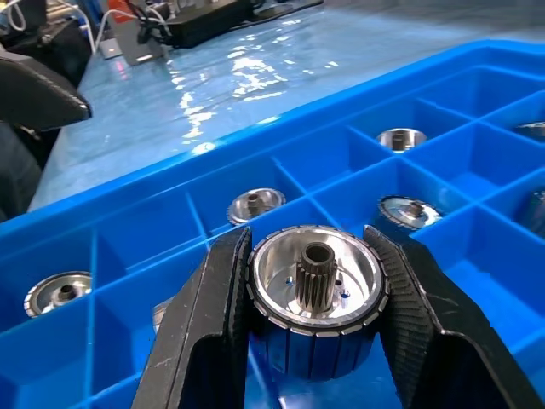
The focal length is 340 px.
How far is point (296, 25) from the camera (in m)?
0.67
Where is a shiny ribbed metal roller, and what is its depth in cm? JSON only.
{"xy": [315, 290], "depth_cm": 7.4}
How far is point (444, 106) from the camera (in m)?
0.23
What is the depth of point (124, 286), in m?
0.15
